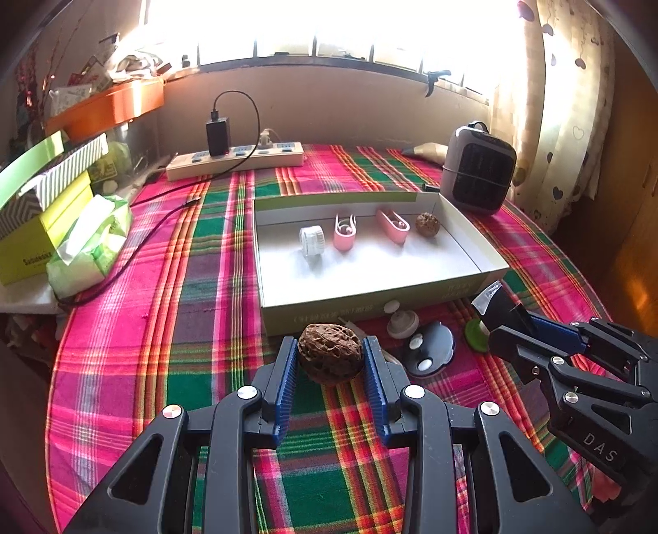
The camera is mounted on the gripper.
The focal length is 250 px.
So in this shot, is the shallow green-and-white box located at (x=451, y=265) right or left of the walnut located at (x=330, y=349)?
a: right
b: left
a

In this photo, which way must the shallow green-and-white box located at (x=451, y=265) travel vertically to reach the walnut: up or down?
a: down
b: up
a

is a 4 cm opening between the fingers too small for the walnut?
a: No
b: Yes
a

If the walnut stays put, does the shallow green-and-white box located at (x=451, y=265) need a nudge closer to the camera or farther from the camera to meet it?
a: closer
b: farther
a

